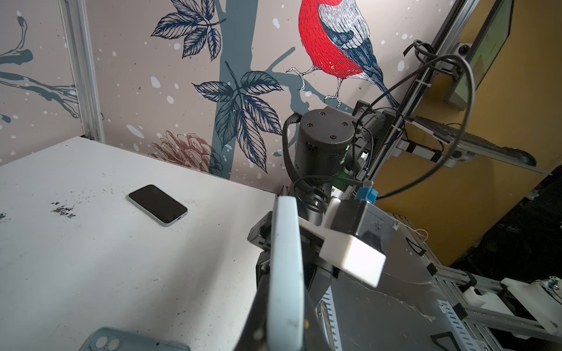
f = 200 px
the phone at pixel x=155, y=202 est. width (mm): 74
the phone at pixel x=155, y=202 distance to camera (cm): 53.0
